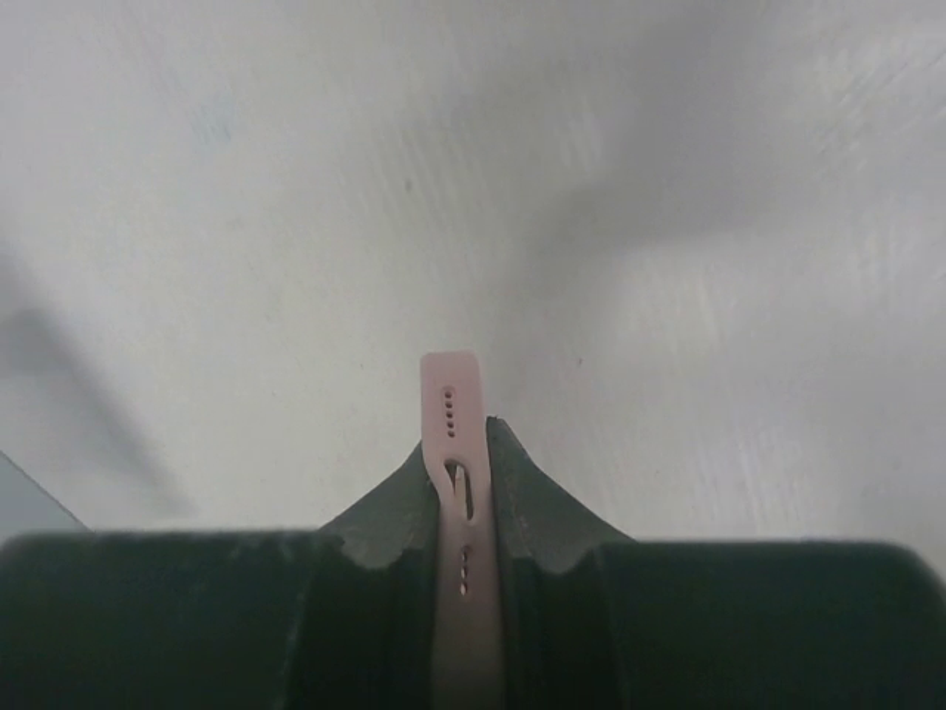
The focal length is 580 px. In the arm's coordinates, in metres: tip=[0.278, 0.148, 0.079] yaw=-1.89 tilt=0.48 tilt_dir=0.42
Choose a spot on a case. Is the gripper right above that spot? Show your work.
Case: at (450, 391)
Where the gripper would land: (539, 312)
Error right in the picture ≈ 0.004 m
Error up in the picture ≈ 0.027 m (as if seen from straight overhead; perspective puts the point's pixel below the landing spot)
Picture right, in the arm's axes = (cos(yaw), sin(yaw)) = (cos(-1.89), sin(-1.89)) = (-0.314, -0.949)
Picture up, in the arm's axes = (-sin(yaw), cos(yaw)) = (0.949, -0.314)
Move = error right · picture right + error up · picture up = 0.004 · (-0.314, -0.949) + 0.027 · (0.949, -0.314) = (0.024, -0.012) m
New position = tip + move = (0.278, 0.148) + (0.024, -0.012) = (0.302, 0.136) m
Distance to move = √(0.024² + (-0.012)²) = 0.027 m
Lined up (within 0.02 m)? 0.027 ≥ 0.02, so no
